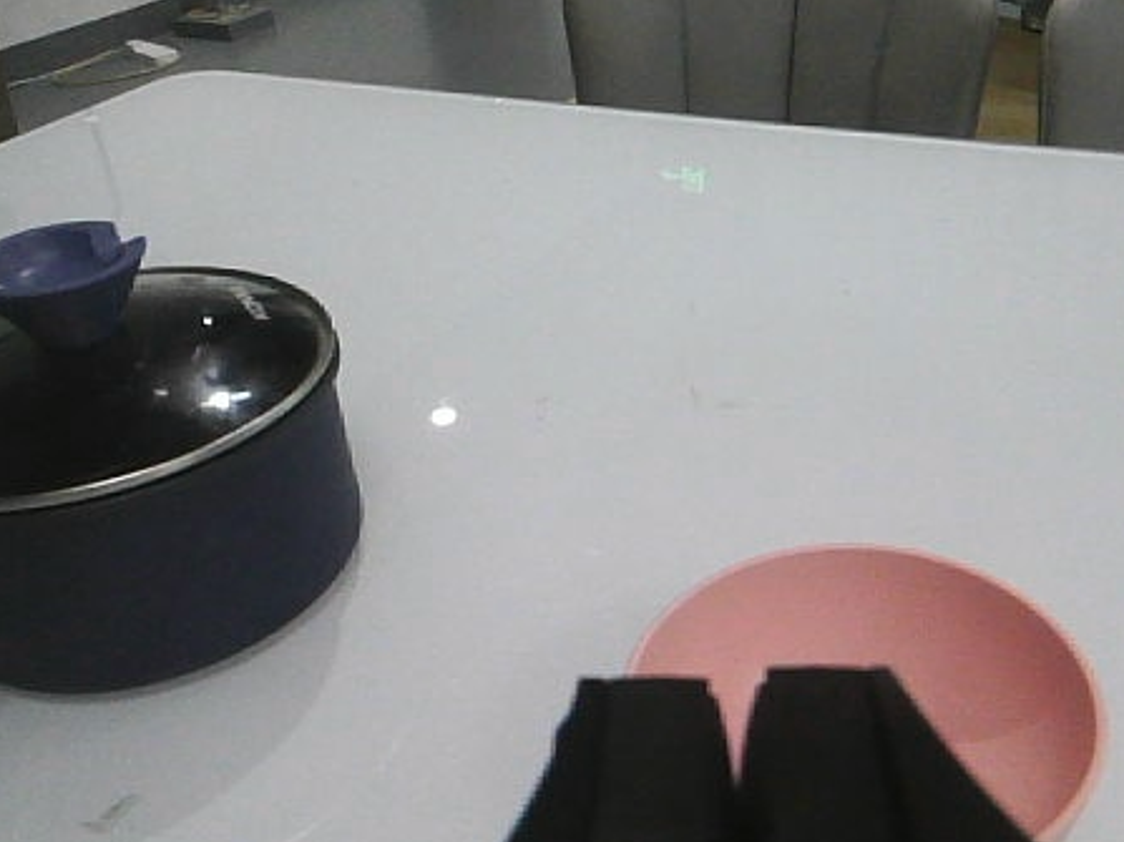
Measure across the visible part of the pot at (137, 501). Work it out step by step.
Actual span ≈ 16.0 cm
Opposite edges: (135, 240), (135, 684)
Apparent span = 684 - 240 = 444 px
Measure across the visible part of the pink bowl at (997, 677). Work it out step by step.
Actual span ≈ 13.1 cm
Opposite edges: (670, 608), (1105, 733)
Apparent span = sqrt((1105 - 670)^2 + (733 - 608)^2) = 453 px
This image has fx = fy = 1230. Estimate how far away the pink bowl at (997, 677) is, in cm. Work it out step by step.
Depth = focal length * actual span / apparent span = 1230 * 13.1 / 453 = 35.6 cm
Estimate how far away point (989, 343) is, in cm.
63.7
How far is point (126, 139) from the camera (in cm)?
96.6
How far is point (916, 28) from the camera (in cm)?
126.8
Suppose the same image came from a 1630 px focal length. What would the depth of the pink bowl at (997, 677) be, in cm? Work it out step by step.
Depth = focal length * actual span / apparent span = 1630 * 13.1 / 453 = 47.1 cm
